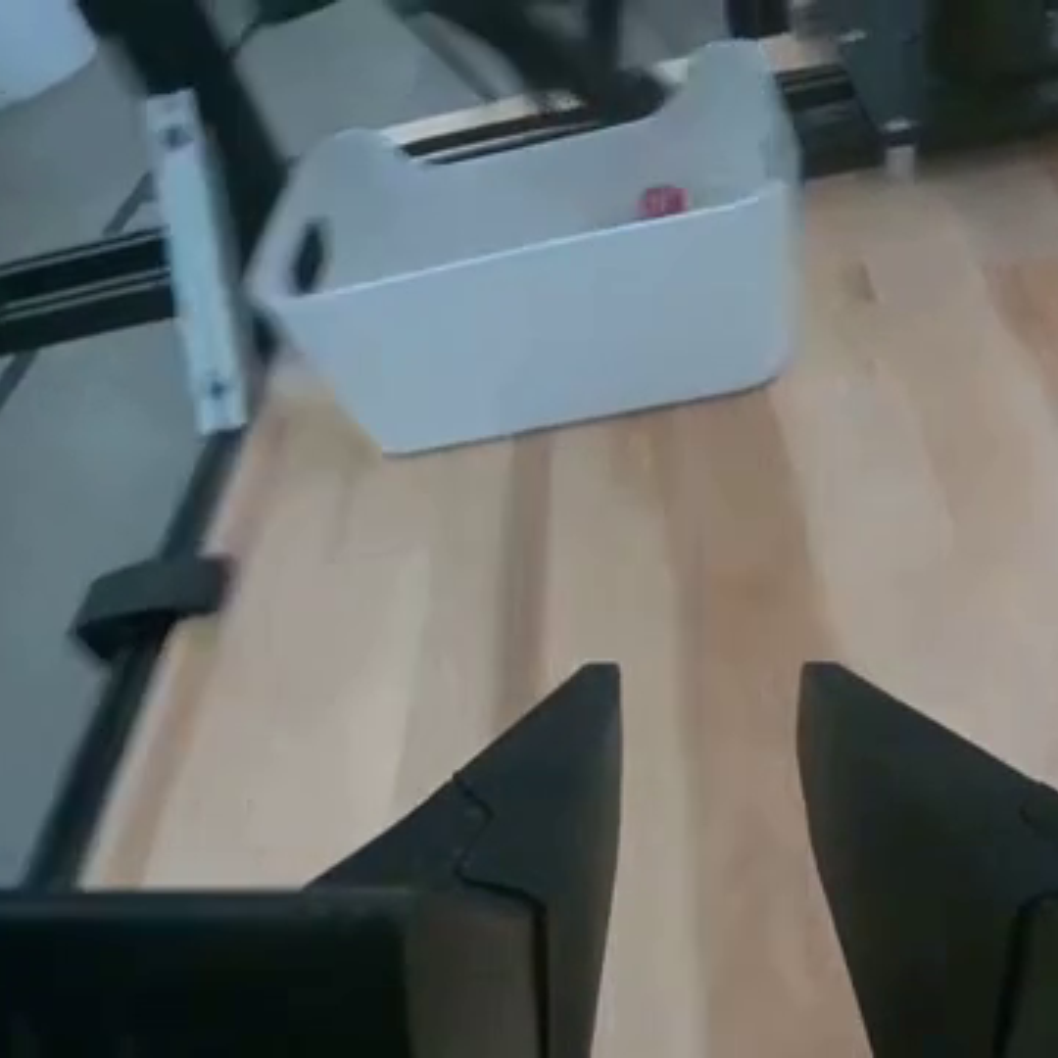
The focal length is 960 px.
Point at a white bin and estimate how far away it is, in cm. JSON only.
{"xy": [515, 310], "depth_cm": 33.0}
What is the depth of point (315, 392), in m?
0.43
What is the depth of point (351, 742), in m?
0.30
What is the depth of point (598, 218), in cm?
44.6
